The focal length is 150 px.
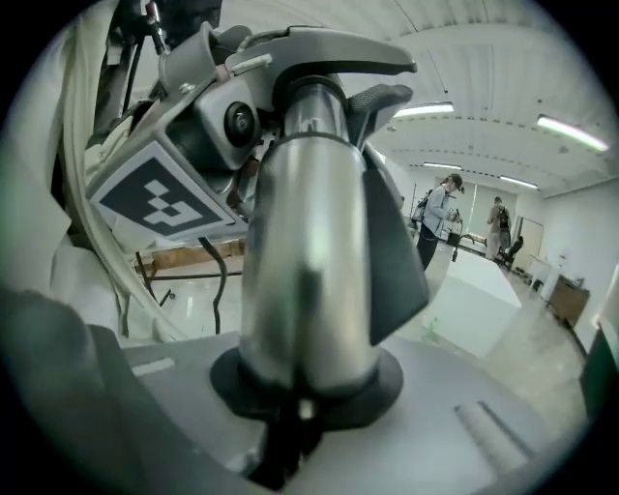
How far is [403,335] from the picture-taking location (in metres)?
1.01
